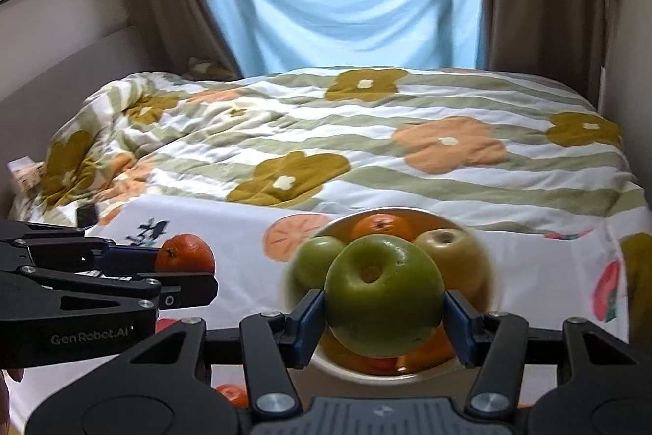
Query: Relative position in the image: is the bowl near (434,359) right or left of the tangerine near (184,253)?
Result: Right.
Query: Going by the photo, to move the tangerine to where the green apple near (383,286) is, would you go right or left?
Result: Right.
Query: In screen terms, is the green apple up or down from the bowl near (434,359)?
Result: Up.
Query: To get to the green apple, which way along the depth axis does the bowl near (434,359) move, closer to the camera or farther from it?
Result: Closer.
Query: Is the green apple narrow enough to fit between fingers that open to 7 cm?
Result: Yes.
